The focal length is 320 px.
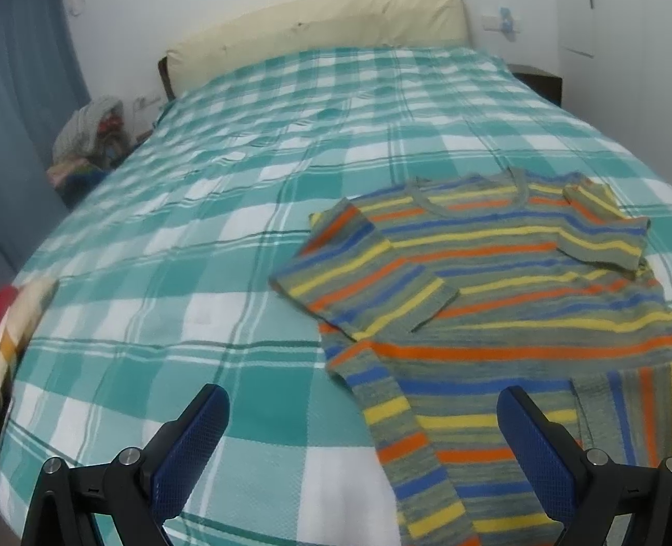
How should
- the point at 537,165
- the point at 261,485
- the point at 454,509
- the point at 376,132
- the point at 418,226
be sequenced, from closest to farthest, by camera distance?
1. the point at 454,509
2. the point at 261,485
3. the point at 418,226
4. the point at 537,165
5. the point at 376,132

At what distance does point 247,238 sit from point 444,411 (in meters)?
0.314

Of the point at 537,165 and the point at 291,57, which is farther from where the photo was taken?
the point at 291,57

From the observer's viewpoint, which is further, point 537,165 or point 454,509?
point 537,165

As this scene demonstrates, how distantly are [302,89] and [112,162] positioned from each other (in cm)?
141.6

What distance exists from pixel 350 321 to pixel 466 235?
0.517 feet

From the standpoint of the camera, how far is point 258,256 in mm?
372

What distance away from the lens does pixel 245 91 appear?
48.23 inches

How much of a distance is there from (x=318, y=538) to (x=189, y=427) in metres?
0.145

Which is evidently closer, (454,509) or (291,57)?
(454,509)

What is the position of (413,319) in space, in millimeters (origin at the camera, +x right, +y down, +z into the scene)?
(63, 37, 255)

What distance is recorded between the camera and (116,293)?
39.6cm

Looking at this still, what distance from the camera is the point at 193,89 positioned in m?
1.383

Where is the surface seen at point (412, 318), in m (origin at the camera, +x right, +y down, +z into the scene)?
(0.063, 0.037, 0.255)

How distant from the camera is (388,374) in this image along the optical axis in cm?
21.3

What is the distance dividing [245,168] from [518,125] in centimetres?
55.9

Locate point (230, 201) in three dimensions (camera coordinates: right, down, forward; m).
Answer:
(-0.175, -0.119, 0.503)

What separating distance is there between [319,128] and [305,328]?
1.980 feet

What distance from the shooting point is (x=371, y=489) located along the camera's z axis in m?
0.171

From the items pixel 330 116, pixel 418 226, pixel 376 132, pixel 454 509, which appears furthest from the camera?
pixel 330 116

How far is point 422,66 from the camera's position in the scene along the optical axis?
108.7 centimetres

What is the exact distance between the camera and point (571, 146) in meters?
0.424

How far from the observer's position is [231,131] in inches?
37.20
